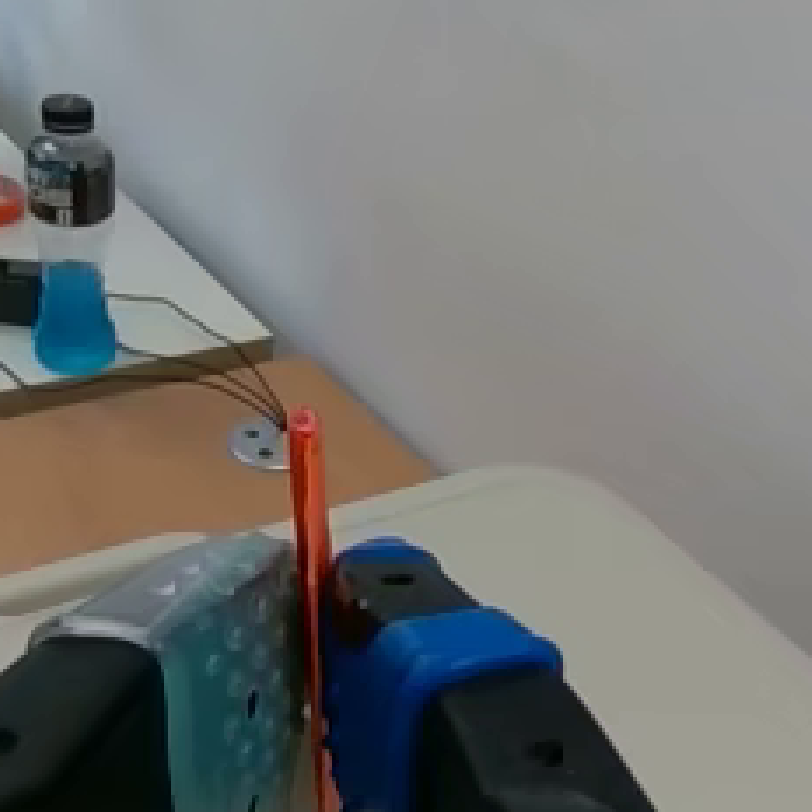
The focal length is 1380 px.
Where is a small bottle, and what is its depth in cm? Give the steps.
Pixel: (68, 166)
Edge pixels: (70, 96), (75, 372)
Span in pixels = sqrt((75 - 70)**2 + (372 - 96)**2) = 276 px
Actual span ~ 22.7 cm
Depth = focal length * actual span / span in pixels = 1380 * 22.7 / 276 = 113.5 cm
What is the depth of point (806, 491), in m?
0.811
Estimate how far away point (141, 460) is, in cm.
108.5
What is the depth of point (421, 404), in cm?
112.1
